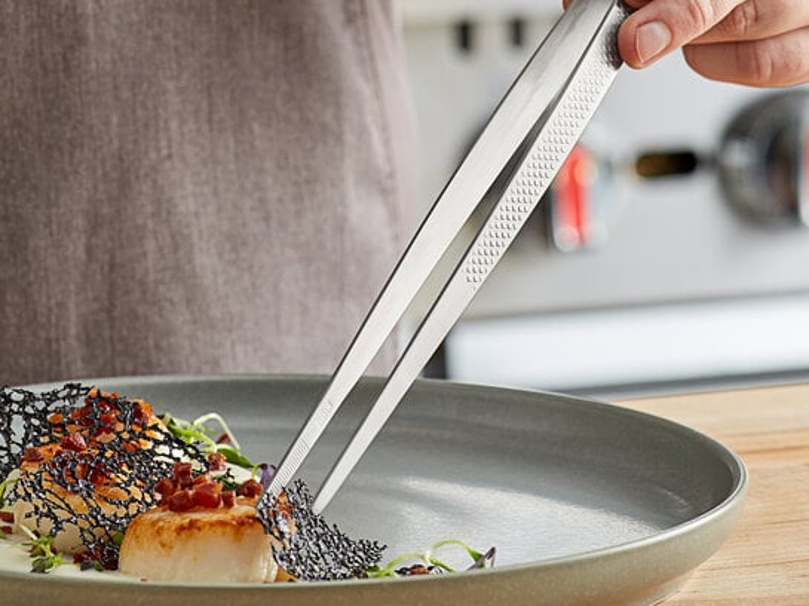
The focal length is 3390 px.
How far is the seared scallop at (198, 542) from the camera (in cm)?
96.9
